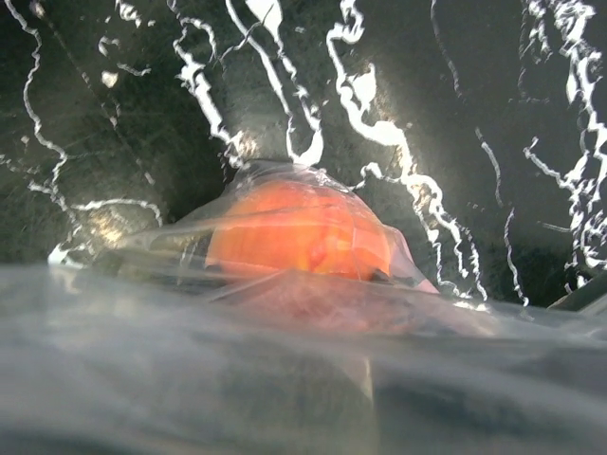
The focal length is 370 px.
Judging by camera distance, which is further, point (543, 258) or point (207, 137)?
point (543, 258)

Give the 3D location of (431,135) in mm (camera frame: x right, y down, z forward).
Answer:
(73, -56, 213)

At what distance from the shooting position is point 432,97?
20.8 cm

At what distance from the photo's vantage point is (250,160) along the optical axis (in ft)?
0.629

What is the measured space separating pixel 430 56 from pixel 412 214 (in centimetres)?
8.9

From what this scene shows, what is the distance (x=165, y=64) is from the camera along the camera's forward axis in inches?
6.75

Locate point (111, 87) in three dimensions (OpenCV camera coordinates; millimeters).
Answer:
(-89, -66, 168)

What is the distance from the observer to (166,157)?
181 mm

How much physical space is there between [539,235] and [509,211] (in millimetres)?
33

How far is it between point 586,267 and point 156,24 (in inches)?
12.51

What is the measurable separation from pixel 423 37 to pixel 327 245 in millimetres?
156

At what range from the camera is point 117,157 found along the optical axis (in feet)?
0.577

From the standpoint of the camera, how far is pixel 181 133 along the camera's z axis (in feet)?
0.591

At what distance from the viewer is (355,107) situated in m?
0.198

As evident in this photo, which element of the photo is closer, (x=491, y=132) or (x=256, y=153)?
(x=256, y=153)

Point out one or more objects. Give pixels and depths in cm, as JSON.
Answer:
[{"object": "orange-peach fruit", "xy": [296, 237], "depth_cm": 10.2}]

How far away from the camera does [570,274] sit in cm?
26.7

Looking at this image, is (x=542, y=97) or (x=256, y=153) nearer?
(x=256, y=153)
